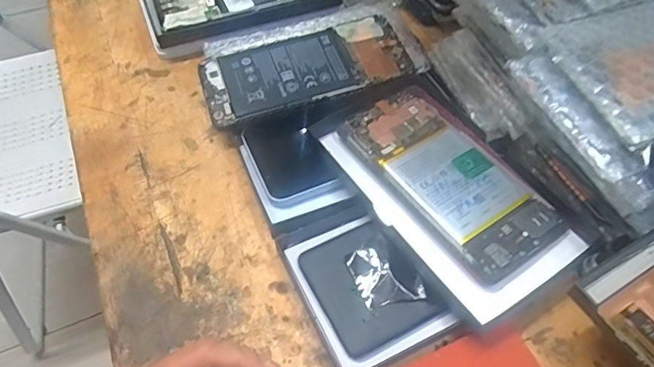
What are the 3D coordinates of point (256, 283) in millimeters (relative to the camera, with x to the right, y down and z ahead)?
(-45, 64, 318)

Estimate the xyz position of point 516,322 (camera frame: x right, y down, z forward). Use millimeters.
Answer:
(116, 85, 302)

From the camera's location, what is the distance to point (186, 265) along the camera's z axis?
326 millimetres

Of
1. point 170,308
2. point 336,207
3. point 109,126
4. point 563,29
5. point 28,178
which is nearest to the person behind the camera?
point 563,29

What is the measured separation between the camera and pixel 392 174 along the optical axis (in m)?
0.33

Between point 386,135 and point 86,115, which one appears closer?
point 386,135

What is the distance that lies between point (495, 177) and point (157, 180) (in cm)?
24.0

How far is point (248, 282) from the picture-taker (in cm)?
31.8

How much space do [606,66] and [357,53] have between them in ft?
0.64

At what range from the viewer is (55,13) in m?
0.49

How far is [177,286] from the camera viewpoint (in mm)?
316

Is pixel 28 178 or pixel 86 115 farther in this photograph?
pixel 28 178

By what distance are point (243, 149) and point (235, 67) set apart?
69mm

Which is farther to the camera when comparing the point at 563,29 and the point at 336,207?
the point at 336,207

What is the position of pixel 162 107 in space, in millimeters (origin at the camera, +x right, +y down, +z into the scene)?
(-138, -64, 415)

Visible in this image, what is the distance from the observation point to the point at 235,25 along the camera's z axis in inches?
17.11

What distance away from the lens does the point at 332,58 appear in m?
0.39

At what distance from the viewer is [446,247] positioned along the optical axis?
29.7cm

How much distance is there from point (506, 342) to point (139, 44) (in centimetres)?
39.5

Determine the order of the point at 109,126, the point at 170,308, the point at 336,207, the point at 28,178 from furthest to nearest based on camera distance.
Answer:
the point at 28,178 > the point at 109,126 > the point at 336,207 > the point at 170,308

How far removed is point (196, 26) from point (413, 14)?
208 mm

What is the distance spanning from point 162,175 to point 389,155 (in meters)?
0.17

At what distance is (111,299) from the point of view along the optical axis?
0.31 m
